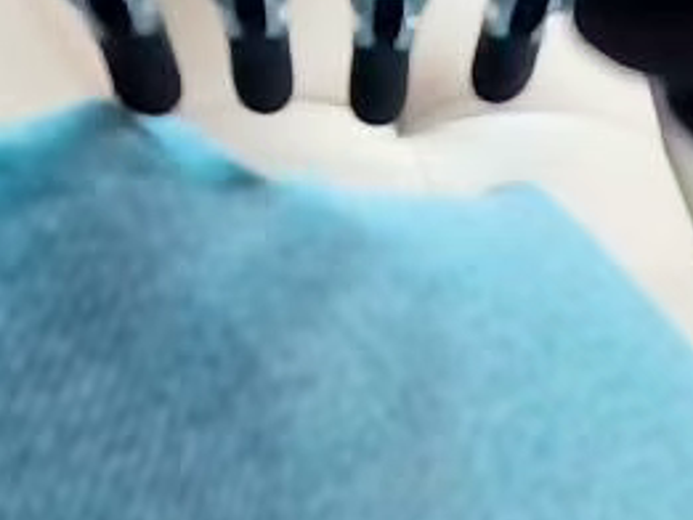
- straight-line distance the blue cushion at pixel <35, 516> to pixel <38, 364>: 1.2 centimeters
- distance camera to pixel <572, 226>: 9.6 centimeters
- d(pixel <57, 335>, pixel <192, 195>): 1.9 centimeters
